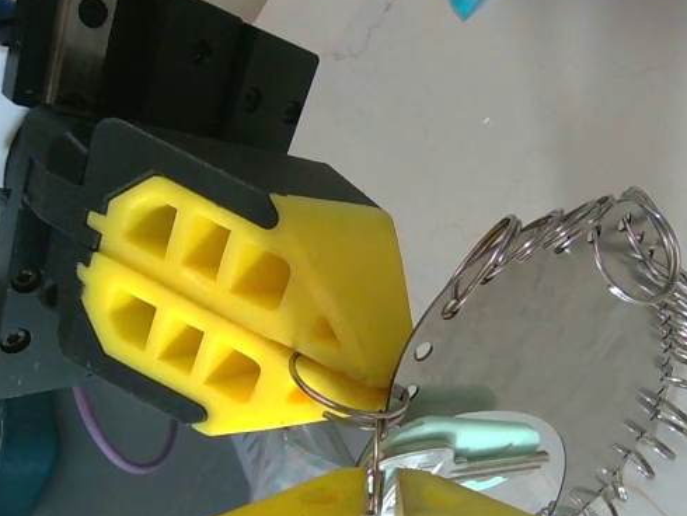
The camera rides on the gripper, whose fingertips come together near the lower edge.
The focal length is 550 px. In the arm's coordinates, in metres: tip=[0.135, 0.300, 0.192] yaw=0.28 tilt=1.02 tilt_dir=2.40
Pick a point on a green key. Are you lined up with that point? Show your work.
Green key: pixel (467, 445)
Where the gripper would land if lowered vertically: (668, 496)
Offset right in the image ~ 0.001 m
Offset up in the image ~ 0.009 m
Image right, in the arm's axes = (cos(yaw), sin(yaw)) = (cos(0.28), sin(0.28)) = (0.961, 0.276)
Image up, in the arm's axes = (-sin(yaw), cos(yaw)) = (-0.276, 0.961)
Move = offset right * image right + offset up * image up = 0.001 * (0.961, 0.276) + 0.009 * (-0.276, 0.961) = (-0.002, 0.009) m
Target = tip + move = (0.135, 0.300) + (-0.002, 0.009) = (0.133, 0.309) m
Length of the move = sqrt((-0.002)**2 + 0.009**2) = 0.009 m
Lined up (within 0.02 m)? 0.009 < 0.02, so yes
